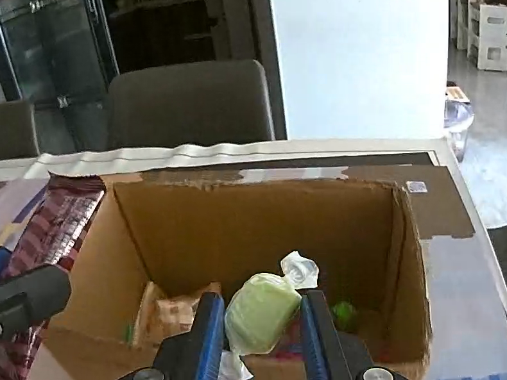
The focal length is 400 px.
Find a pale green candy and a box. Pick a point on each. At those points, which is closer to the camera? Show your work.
Pale green candy: at (264, 304), depth ≈ 12.1 cm
Box: at (182, 231), depth ≈ 33.1 cm
Compare the depths: 12.1 < 33.1
Closer: pale green candy
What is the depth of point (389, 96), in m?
1.35
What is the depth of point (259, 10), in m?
1.25
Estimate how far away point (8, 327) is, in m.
0.10
